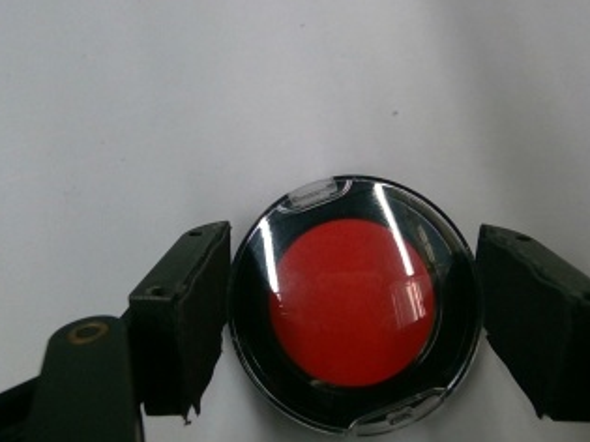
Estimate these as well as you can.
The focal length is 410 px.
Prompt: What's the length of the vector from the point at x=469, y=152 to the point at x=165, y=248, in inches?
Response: Around 4 in.

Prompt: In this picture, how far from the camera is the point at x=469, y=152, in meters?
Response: Around 0.12 m.

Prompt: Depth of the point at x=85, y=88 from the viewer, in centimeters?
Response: Around 13 cm.

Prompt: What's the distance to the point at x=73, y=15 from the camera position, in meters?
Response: Around 0.13 m.

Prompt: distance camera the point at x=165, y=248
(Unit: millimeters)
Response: Around 115 mm.

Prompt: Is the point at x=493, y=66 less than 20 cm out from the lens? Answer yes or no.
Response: Yes.

